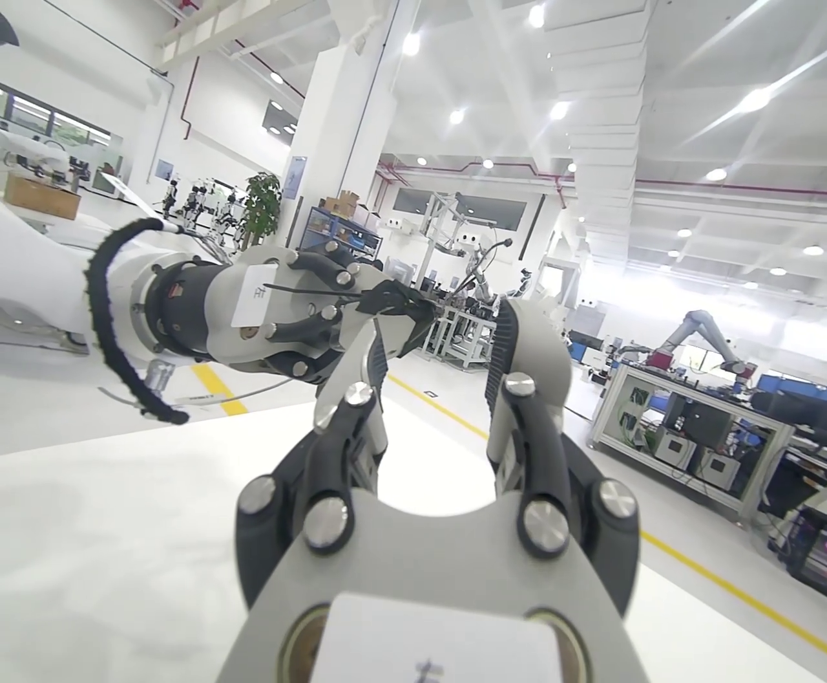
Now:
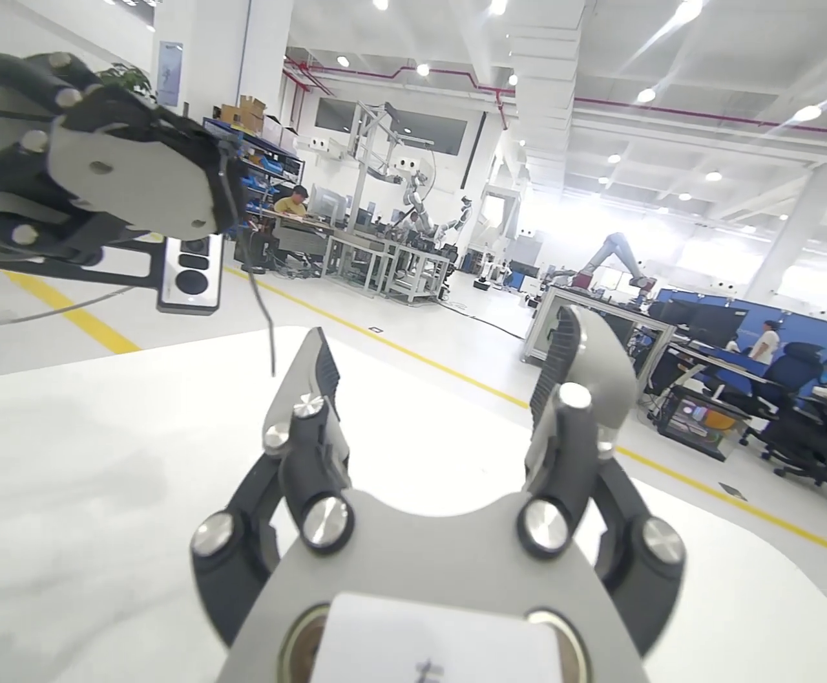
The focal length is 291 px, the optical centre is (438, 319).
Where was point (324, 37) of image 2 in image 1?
[407, 144]
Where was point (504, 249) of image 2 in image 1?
[564, 318]
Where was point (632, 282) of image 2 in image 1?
[724, 366]
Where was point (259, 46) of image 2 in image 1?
[360, 156]
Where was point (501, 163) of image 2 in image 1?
[559, 238]
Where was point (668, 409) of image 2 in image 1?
[799, 540]
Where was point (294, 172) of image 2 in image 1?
[373, 246]
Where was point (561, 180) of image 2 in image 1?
[625, 253]
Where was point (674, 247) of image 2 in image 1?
[771, 325]
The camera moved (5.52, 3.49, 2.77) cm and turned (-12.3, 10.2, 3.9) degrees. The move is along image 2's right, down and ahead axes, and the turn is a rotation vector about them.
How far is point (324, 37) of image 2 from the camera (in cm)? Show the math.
Match in image 1: (407, 144)
Lens distortion: small
With the camera's turn undone = (407, 144) rotated by (12.3, -10.2, -3.9) degrees = (325, 39)
Parallax in y = 39 - 37 = 2 px, too small to triangulate
Estimated depth ≈ 512.6 cm
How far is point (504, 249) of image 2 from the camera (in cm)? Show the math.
Match in image 1: (564, 318)
Lens distortion: small
With the camera's turn undone = (564, 318) rotated by (12.3, -10.2, -3.9) degrees = (506, 250)
Parallax in x = 506 - 504 = 2 px, too small to triangulate
Estimated depth ≈ 649.9 cm
